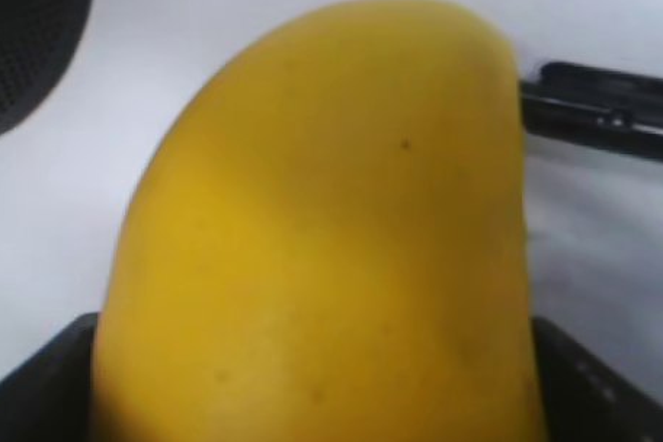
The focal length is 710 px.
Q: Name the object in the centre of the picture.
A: A yellow mango, by the look of it
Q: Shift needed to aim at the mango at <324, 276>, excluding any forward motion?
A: right: 0.0 in; up: 1.5 in
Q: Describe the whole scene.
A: A large yellow fruit that looks like a mango, with a few small dark specks on its skin, fills most of the view. It is in front of a pale surface, with dark gripper fingers at the bottom corners. A slim black object is at the upper right, and part of a dark, rounded, textured object shows at the upper left.
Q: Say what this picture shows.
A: It shows a close-up of a yellow, mango-like fruit between dark gripper fingers, with parts of black objects around it on a pale surface.
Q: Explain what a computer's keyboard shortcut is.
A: It is a key or combination of keys that quickly performs a command.
